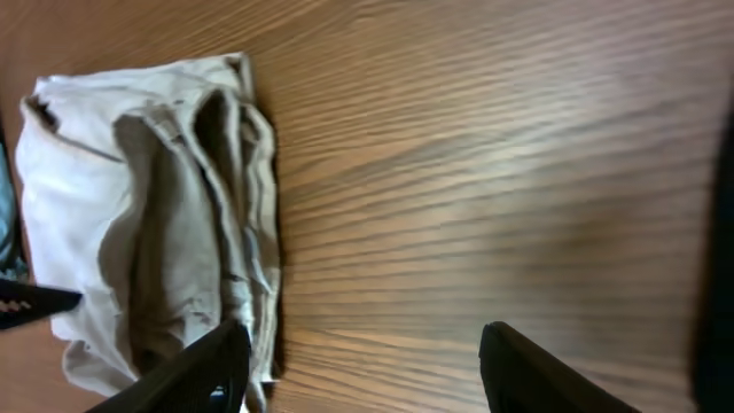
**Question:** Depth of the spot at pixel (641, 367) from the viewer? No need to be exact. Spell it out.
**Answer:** One hundred seventy-nine millimetres.

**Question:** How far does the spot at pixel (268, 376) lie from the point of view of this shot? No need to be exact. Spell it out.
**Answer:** Two hundred seventy-two millimetres.

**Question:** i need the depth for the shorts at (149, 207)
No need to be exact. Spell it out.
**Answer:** Two hundred fifty-nine millimetres.

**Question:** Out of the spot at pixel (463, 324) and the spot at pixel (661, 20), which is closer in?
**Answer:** The spot at pixel (661, 20).

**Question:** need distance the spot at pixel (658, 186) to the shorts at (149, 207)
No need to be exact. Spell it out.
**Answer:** Three hundred millimetres.

